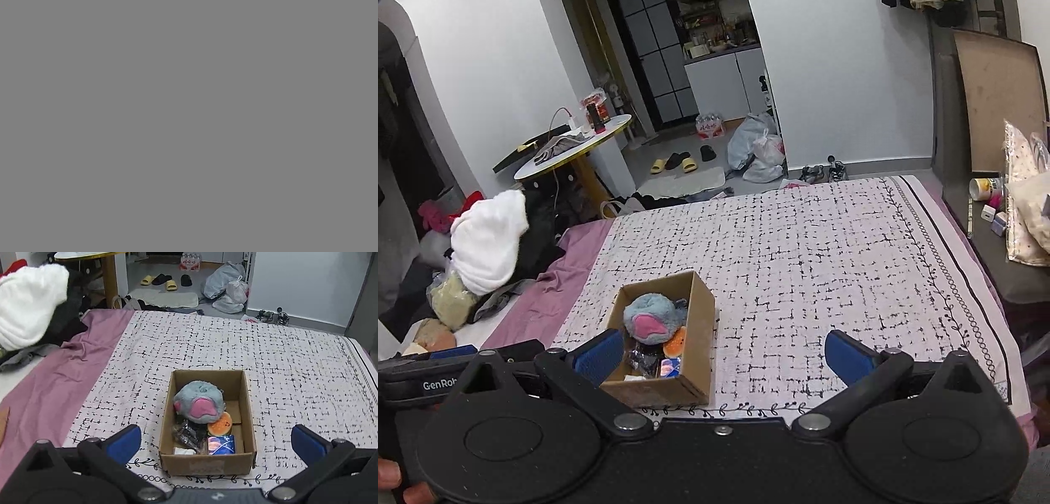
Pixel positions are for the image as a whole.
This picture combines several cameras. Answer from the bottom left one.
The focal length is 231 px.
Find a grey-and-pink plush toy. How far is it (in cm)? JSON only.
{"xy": [198, 401], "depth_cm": 42.9}
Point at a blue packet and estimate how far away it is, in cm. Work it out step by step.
Pixel: (221, 444)
Opposite edges: (208, 446), (234, 444)
Apparent span = √((234 − 208)² + (446 − 444)²) = 26 px
Real span ≈ 5.1 cm
Distance from the camera = focal length × real span / apparent span = 231 × 5.1 / 26 = 45.3 cm
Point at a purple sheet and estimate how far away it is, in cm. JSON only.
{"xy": [50, 375], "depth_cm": 57.2}
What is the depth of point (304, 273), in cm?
156.3
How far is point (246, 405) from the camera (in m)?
0.436
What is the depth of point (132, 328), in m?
0.786
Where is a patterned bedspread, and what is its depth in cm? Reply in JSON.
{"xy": [281, 362], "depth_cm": 69.6}
